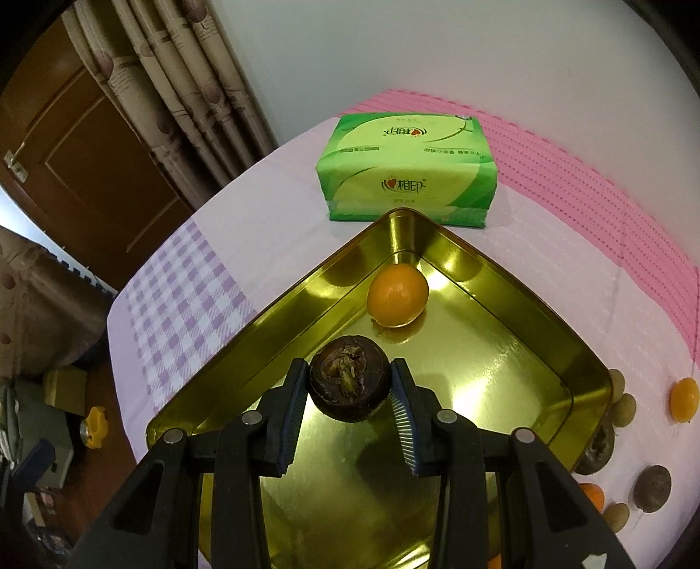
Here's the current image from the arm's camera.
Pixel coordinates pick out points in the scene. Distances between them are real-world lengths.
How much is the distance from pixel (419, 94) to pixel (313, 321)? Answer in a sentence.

A string stretched from pixel (419, 94) to pixel (313, 321) would measure 41 centimetres.

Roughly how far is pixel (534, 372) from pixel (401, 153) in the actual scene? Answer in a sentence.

Between pixel (534, 372) and pixel (401, 153), the distance is 17 centimetres.

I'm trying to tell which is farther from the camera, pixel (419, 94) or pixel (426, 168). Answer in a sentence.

Of pixel (419, 94) and pixel (426, 168), the more distant from the viewpoint is pixel (419, 94).

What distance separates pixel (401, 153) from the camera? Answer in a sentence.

From the viewpoint of this photo, pixel (401, 153) is 17 centimetres away.

